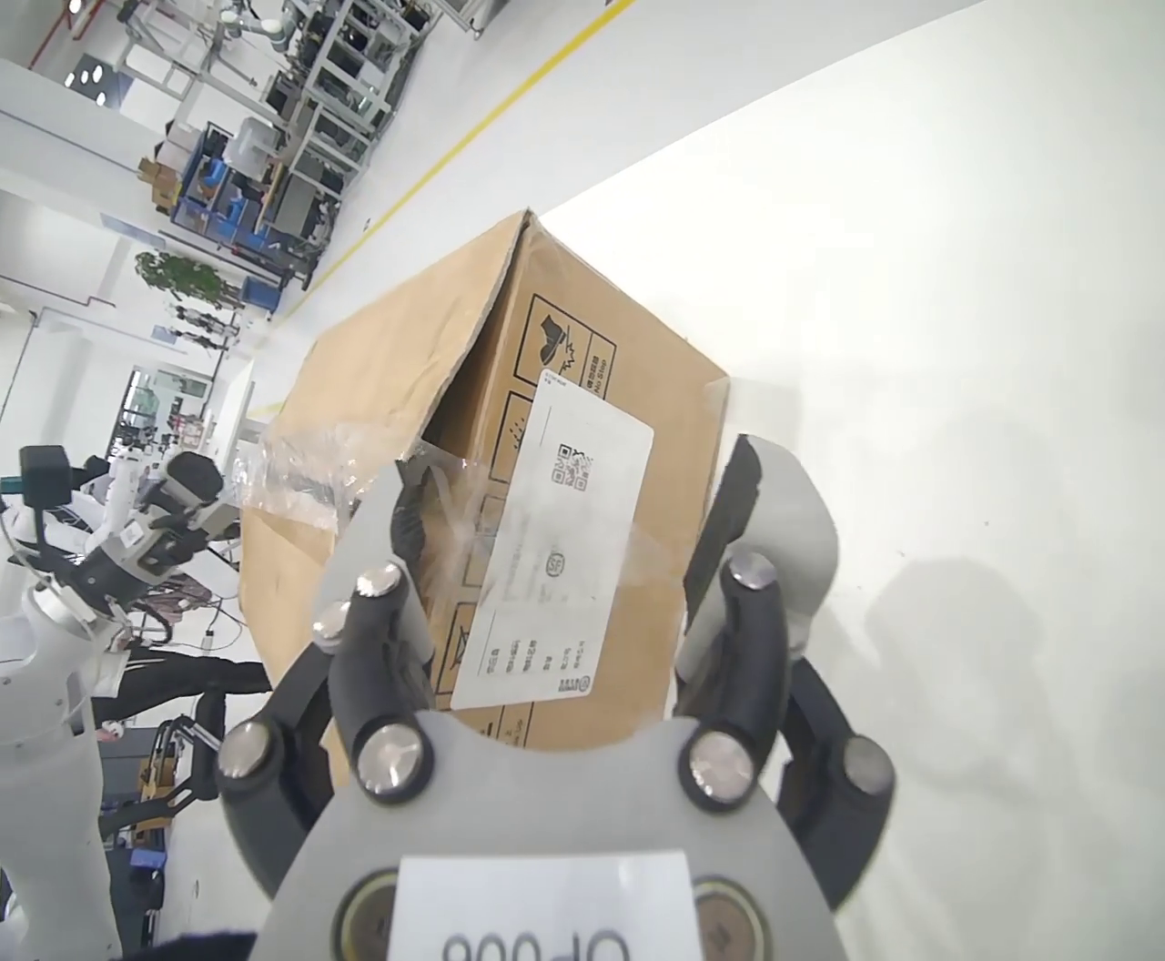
Operator: What's the distance from my viewpoint to the white label at (553, 545)? Answer in a sentence.
Robot: The camera is 7.1 in from the white label at (553, 545).
Operator: I'm curious how long the white label at (553, 545) is. Tell me briefly.
Robot: around 5.2 in
Operator: Checking: how far is the cardboard box at (391, 383) from the white label at (553, 545)? Tell me briefly.
Robot: Approximately 3.7 in.
